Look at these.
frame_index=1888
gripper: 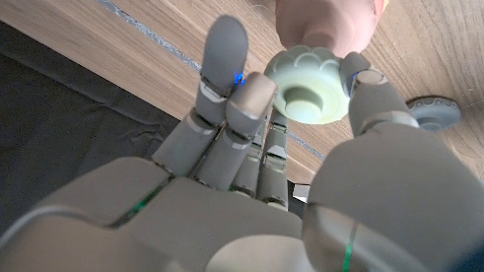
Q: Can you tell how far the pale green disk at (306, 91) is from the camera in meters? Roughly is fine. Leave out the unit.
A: 0.13
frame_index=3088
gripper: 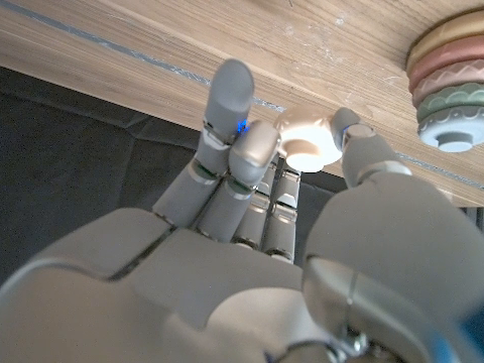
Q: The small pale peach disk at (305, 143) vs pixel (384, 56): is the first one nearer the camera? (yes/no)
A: Yes.
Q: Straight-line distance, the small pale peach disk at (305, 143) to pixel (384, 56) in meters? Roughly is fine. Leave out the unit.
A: 0.20
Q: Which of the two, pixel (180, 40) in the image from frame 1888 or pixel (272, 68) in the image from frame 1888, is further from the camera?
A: pixel (180, 40) in the image from frame 1888
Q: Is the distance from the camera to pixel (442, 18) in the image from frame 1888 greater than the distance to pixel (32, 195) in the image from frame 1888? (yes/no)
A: No.
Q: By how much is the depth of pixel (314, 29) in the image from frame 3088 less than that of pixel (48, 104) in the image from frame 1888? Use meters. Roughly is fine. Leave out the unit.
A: 0.22
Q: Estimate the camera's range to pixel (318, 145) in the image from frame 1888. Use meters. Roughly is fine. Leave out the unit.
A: 0.47
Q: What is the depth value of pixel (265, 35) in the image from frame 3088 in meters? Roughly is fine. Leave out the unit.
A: 0.26
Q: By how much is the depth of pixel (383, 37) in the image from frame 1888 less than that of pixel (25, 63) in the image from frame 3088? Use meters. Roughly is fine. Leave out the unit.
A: 0.29
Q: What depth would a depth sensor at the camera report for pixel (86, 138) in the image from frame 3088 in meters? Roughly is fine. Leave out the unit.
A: 0.57
